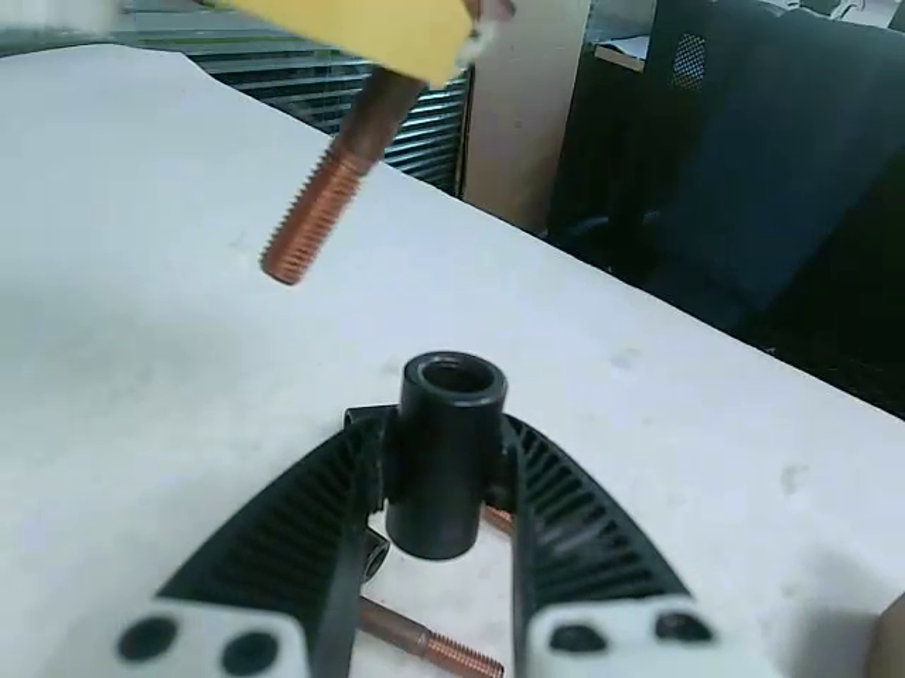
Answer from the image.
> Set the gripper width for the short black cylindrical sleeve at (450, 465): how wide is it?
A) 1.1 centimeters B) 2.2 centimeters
B
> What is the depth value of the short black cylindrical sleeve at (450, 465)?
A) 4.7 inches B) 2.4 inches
A
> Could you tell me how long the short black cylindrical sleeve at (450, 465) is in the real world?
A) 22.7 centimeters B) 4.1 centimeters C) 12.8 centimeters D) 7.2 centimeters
B
